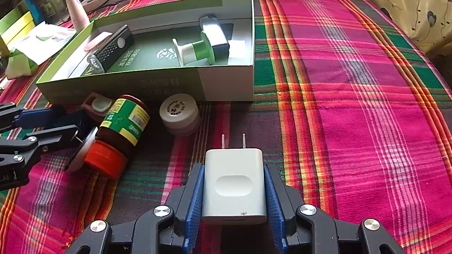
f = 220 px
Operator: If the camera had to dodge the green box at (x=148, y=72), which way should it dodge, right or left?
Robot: right
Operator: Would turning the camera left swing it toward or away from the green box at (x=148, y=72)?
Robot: toward
